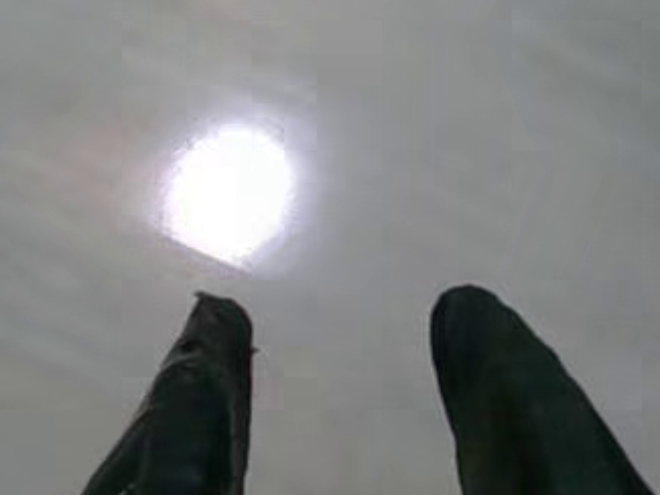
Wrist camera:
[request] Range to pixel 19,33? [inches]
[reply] The estimated depth of pixel 19,33 from the camera is 30 in.
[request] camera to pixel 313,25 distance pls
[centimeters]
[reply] Looking through the camera, pixel 313,25 is about 77 cm away.
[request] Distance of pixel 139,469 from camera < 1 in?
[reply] no
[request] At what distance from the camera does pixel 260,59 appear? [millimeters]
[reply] Relative to the camera, pixel 260,59 sits at a depth of 759 mm.
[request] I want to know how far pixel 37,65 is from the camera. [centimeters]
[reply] From the viewpoint of this photo, pixel 37,65 is 75 cm away.
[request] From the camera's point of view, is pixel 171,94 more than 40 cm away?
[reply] yes
